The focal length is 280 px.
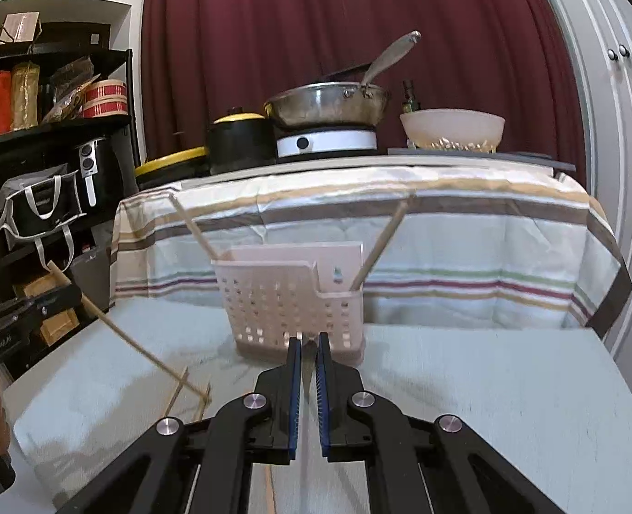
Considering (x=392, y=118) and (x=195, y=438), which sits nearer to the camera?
(x=195, y=438)

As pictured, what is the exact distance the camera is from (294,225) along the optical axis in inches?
20.32

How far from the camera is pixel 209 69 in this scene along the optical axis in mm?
953

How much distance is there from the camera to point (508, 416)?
0.211 meters

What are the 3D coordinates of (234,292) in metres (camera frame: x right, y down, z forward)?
(-0.103, 0.044, 0.343)

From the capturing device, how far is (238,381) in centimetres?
32.4

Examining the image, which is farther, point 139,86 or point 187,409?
point 139,86

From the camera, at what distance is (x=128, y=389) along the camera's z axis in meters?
0.301

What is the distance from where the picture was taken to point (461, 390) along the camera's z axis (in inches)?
10.38

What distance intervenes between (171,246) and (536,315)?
82.0cm

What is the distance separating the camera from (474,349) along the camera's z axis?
0.324m

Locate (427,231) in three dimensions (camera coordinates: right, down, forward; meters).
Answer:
(0.183, -0.044, 0.436)

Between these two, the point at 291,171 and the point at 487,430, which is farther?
the point at 291,171

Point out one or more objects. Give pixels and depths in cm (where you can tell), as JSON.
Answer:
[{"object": "black shelf", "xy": [47, 150]}, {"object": "chopstick", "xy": [131, 343]}, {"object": "pink perforated utensil basket", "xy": [292, 309], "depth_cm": 32.5}]

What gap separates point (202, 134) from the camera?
108.5cm

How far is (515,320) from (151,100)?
1.526m

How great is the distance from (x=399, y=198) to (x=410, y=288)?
160mm

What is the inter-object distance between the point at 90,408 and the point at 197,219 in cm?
45.4
